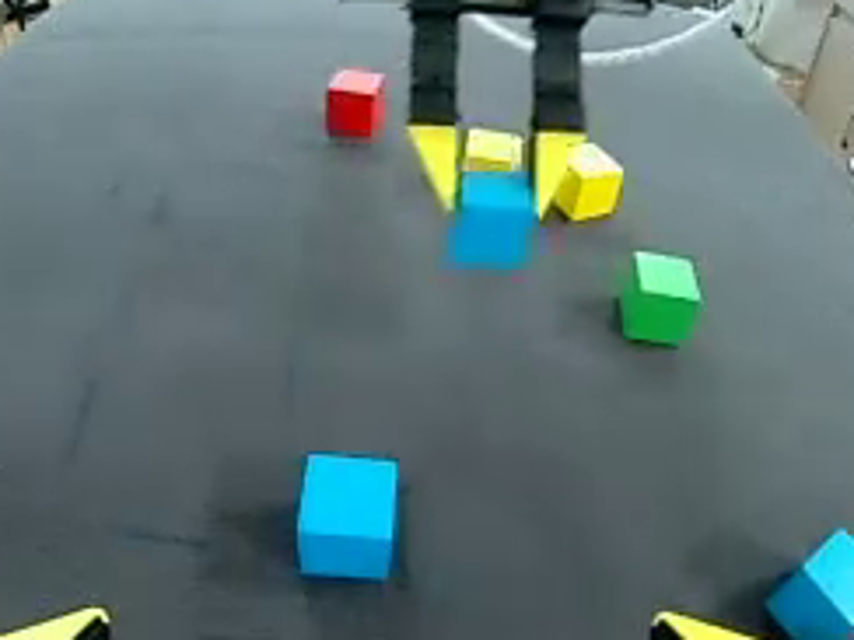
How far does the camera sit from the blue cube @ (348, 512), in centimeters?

22.9

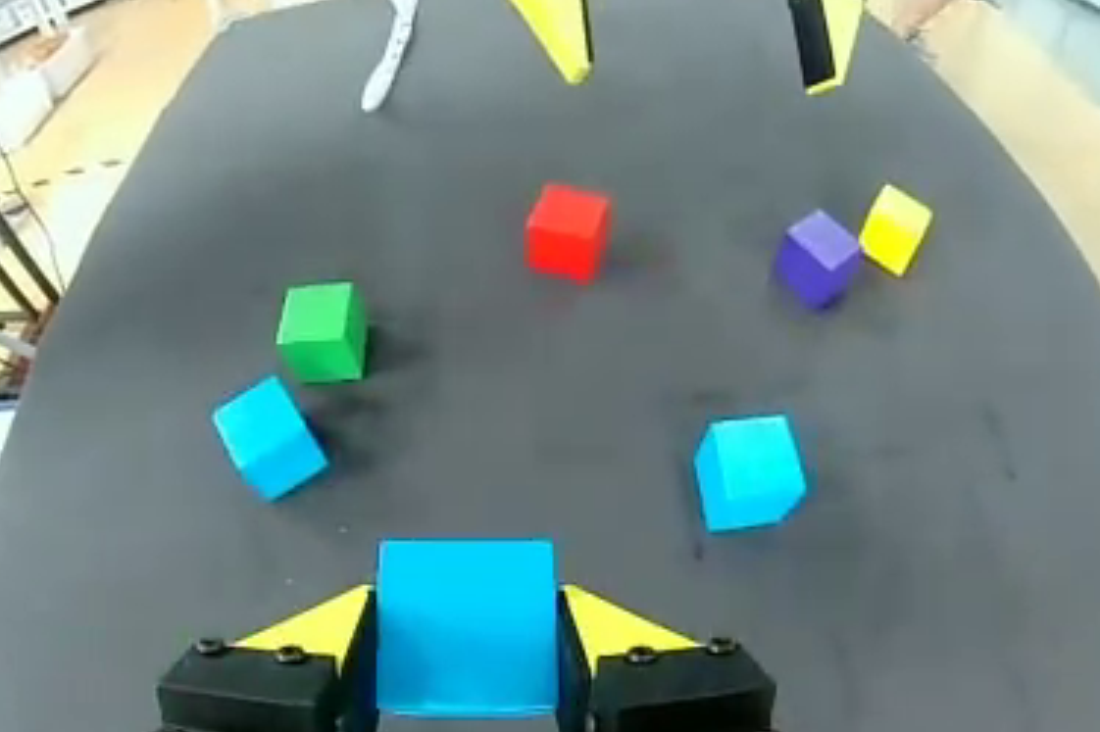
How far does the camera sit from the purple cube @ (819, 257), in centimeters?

24.9

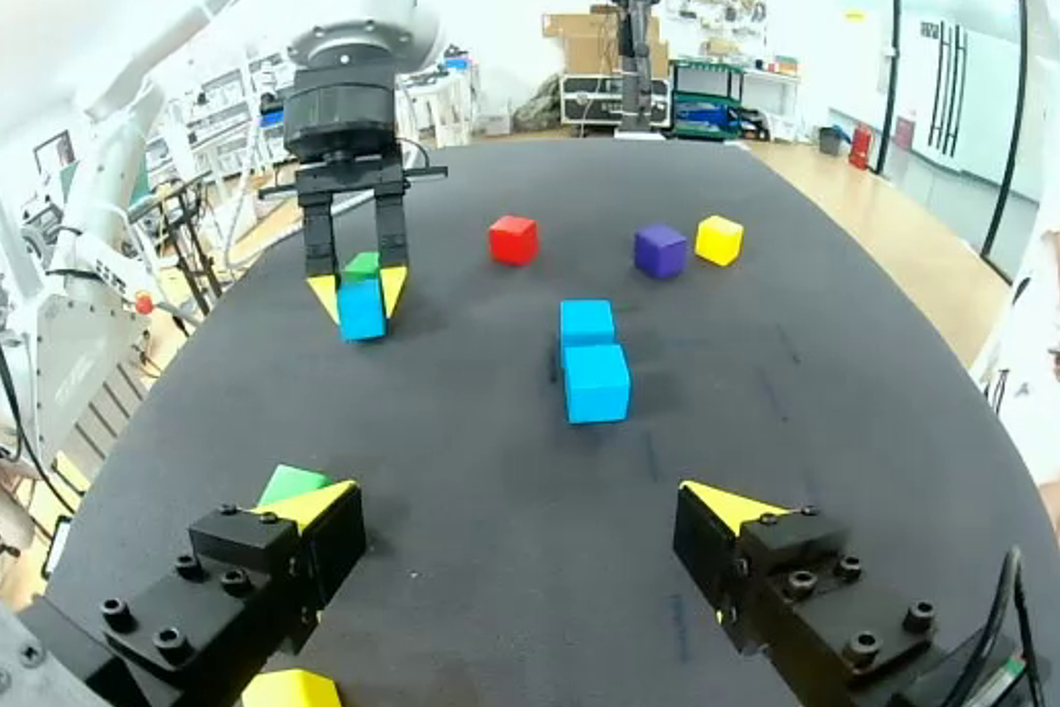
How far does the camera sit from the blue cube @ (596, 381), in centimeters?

21.1

